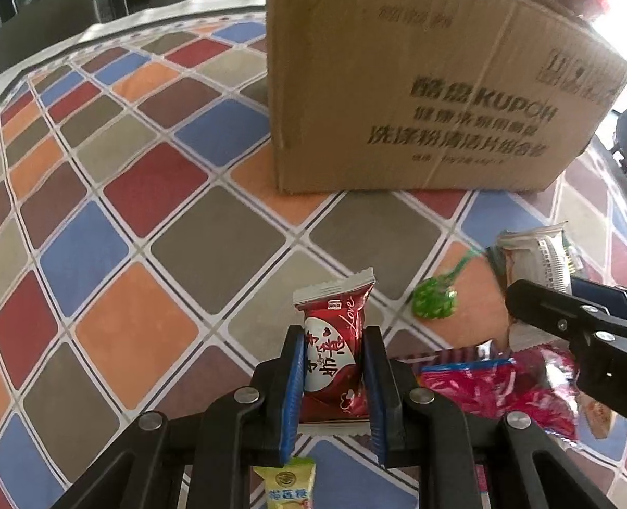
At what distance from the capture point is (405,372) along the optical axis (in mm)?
87

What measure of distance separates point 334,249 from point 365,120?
0.079 metres

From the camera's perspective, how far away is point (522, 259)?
132mm

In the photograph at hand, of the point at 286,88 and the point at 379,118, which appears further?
the point at 379,118

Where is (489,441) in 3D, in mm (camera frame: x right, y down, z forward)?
(41, 45, 58)

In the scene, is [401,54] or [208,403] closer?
[401,54]

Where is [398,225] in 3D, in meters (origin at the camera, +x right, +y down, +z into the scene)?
(0.055, -0.019, 0.204)

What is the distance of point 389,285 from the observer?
184 millimetres

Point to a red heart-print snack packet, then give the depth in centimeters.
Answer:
(335, 348), 10.7 centimeters

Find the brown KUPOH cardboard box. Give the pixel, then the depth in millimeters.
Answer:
[421,78], 129 millimeters

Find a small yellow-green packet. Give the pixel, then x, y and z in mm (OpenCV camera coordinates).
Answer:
(289, 499), at (-13, 113, 116)

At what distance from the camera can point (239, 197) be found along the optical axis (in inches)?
8.20

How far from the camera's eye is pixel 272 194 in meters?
0.210

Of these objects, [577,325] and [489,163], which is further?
[489,163]

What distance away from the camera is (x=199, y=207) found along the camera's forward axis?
0.667 ft

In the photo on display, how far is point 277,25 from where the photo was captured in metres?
0.104

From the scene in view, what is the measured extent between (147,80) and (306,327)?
12.89 inches

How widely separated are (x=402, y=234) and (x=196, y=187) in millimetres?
144

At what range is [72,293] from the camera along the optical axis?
0.170 meters

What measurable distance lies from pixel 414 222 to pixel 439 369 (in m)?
0.101
